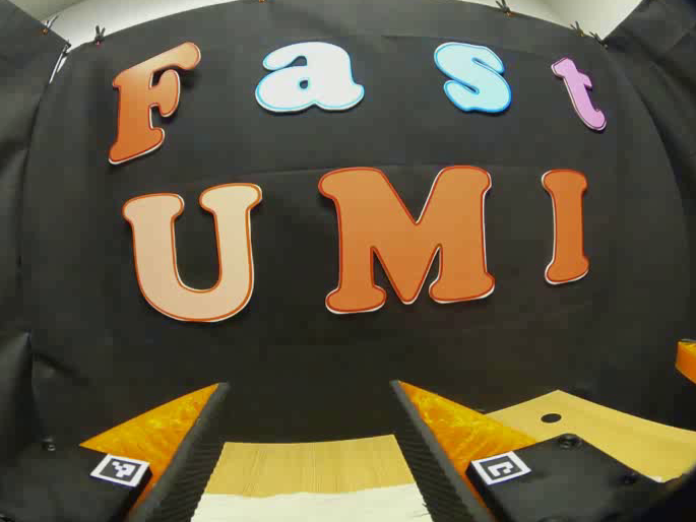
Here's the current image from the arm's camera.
### From this vantage point, how far off is the surface at (291, 316)? Round it. Write numbers in words.
Sixty-three centimetres.

### Camera distance of the surface at (88, 310)? Round it. Write numbers in words.
Fifty-eight centimetres.

### What is the distance between the camera and the surface at (389, 474)? Round it. Write numbers in words.
Fifty-six centimetres.

### Checking: how far is the surface at (68, 298) from my camera right now? Round it. Write numbers in words.
Fifty-six centimetres.

### The surface at (334, 398) — depth? Round it. Write numbers in words.
Sixty-five centimetres.

